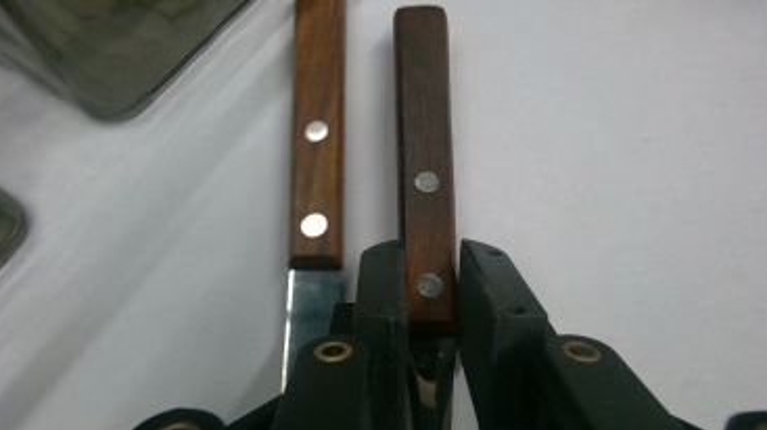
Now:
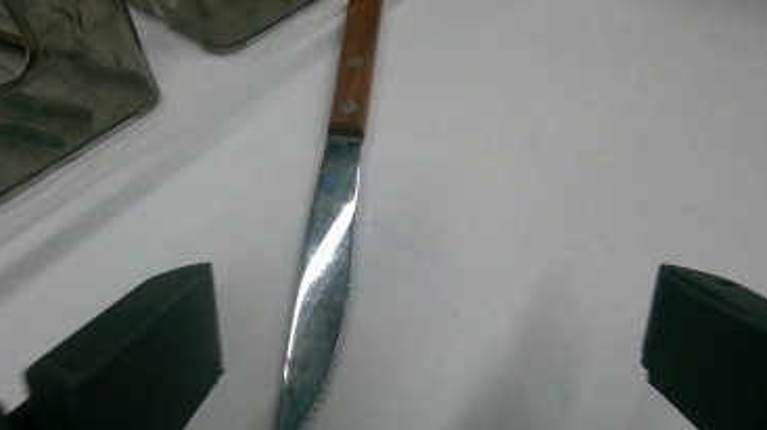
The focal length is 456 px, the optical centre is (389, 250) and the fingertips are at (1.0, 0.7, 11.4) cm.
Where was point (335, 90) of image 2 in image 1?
[291, 191]
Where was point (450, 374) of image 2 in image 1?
out of view
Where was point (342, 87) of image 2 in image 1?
[299, 186]
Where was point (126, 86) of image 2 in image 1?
out of view
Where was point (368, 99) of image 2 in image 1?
[342, 194]
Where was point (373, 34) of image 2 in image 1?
[337, 72]
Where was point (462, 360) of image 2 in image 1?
out of view
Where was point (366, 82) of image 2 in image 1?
[336, 168]
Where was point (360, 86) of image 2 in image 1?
[327, 179]
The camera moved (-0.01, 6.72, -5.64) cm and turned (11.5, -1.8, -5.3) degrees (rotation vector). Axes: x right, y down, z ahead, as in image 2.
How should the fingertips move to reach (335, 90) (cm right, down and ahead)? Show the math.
In image 1: (291, 191)
Lens distortion: small
With the camera's turn undone = (291, 191) rotated by (-11.5, 1.8, 5.3) degrees = (308, 275)
Disparity in y = 275 - 90 = 185 px
Pixels from centre = 275 - 250 = 25 px
Depth = (focal length * move down - pixels from centre * move ahead) / disparity = (456 * 6.72 - 25 * (-5.64)) / 185 = (3064.32 - (-141)) / 185 = 3205.32 / 185 = 17.3 cm
Right of the camera = (x - centre x) * depth / focal length = (335 - 389) * 17.3 / 456 = -2.0 cm
Down from the camera = (y - centre y) * depth / focal length = (90 - 250) * 17.3 / 456 = -6.1 cm
From the fingertips = (right, down, depth) - fingertips = (-2.0, -6.1, 17.3) - (1.0, 0.7, 11.4) = (-3.0, -6.8, 5.9) cm
Between the fingers? no
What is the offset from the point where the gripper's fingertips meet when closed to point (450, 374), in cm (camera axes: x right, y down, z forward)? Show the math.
In image 1: out of view, so can't triangulate
Depth ~ 12.5 cm
Right of the camera = (x - centre x) * depth / focal length = (450 - 389) * 12.5 / 456 = 1.7 cm
Down from the camera = (y - centre y) * depth / focal length = (374 - 250) * 12.5 / 456 = 3.4 cm
From the fingertips = (right, down, depth) - fingertips = (1.7, 3.4, 12.5) - (1.0, 0.7, 11.4) = (0.7, 2.7, 1.1) cm
Between the fingers? no
